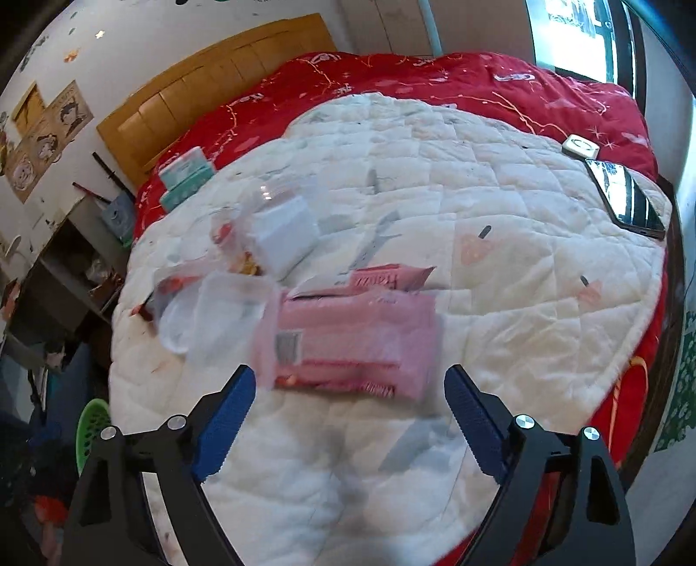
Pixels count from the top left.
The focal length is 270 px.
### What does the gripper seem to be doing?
Reaching for an item on a bed

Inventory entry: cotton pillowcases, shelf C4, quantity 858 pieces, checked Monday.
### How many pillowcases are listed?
858 pieces

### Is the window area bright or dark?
Bright, overexposed in places

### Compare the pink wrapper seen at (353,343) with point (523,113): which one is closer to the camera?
the pink wrapper seen at (353,343)

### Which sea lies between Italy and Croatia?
The Adriatic Sea lies between Italy and Croatia.

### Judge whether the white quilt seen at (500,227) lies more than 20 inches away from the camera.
no

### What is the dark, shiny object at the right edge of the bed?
A smartphone

